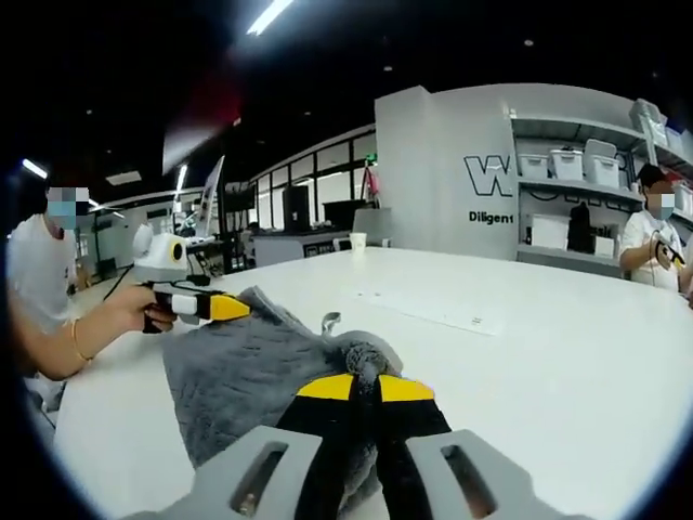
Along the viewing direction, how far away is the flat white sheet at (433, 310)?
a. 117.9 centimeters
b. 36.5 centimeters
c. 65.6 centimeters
b. 36.5 centimeters
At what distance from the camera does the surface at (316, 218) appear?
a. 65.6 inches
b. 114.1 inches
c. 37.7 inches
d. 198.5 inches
d. 198.5 inches
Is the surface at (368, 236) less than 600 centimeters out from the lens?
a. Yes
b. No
a. Yes
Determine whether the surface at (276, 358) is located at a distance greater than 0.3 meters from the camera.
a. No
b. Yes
a. No
